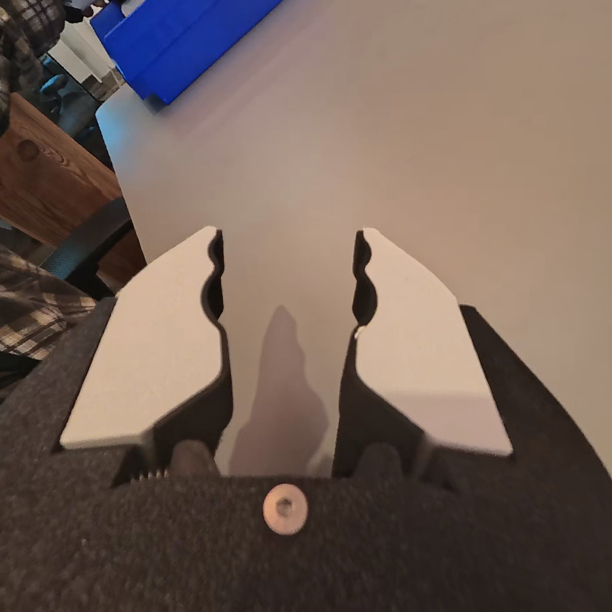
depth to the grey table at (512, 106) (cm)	20.6
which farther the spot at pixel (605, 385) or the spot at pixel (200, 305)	spot at pixel (605, 385)
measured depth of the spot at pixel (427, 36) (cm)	26.8
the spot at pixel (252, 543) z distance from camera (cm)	5.0
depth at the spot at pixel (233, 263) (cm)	25.8
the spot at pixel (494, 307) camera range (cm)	16.8
